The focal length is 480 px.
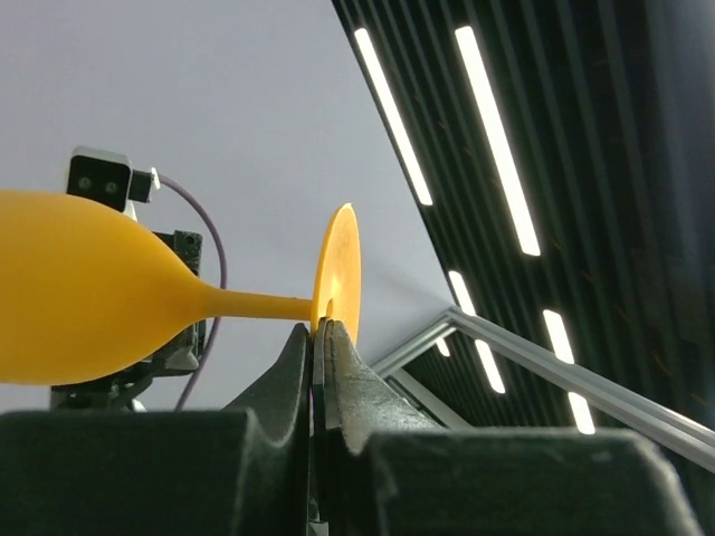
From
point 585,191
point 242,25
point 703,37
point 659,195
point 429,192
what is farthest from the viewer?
point 429,192

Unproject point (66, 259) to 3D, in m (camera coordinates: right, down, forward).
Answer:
(-0.072, -0.002, 0.113)

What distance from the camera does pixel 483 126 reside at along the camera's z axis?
242.7 centimetres

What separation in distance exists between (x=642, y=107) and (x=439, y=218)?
61.92 inches

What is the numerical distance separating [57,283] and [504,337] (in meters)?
0.810

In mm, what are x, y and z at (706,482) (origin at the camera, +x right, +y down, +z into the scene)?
(1495, 926, 2176)

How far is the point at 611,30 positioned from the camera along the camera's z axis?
5.715 ft

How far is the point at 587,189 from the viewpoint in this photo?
2.183 m

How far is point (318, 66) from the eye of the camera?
29.82 inches

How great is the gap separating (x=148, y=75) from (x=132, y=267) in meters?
0.657

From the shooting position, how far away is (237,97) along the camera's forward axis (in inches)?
28.30

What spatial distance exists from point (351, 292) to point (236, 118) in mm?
631

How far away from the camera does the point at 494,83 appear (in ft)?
7.372

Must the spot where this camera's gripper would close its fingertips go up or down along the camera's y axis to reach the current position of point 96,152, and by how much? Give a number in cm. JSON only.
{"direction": "up", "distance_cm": 10.6}

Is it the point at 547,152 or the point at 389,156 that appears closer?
the point at 389,156

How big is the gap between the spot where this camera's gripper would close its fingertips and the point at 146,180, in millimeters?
282

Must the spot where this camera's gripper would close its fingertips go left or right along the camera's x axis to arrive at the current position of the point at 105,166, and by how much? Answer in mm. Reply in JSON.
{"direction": "left", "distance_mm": 175}

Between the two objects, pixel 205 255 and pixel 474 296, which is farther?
pixel 474 296

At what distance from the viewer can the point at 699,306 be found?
6.593 feet

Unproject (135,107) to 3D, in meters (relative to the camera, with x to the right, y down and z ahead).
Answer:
(-0.319, -0.231, 0.669)

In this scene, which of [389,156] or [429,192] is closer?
[389,156]

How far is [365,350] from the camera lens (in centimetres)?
90.6

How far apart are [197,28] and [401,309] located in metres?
0.581

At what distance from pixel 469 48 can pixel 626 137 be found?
77.3 cm

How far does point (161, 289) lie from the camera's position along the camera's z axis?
12.4cm

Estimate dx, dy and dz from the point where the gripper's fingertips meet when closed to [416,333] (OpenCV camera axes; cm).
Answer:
(12.2, 10.7, 79.5)

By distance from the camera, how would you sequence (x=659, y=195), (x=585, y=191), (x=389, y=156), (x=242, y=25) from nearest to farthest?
(x=242, y=25) → (x=389, y=156) → (x=659, y=195) → (x=585, y=191)
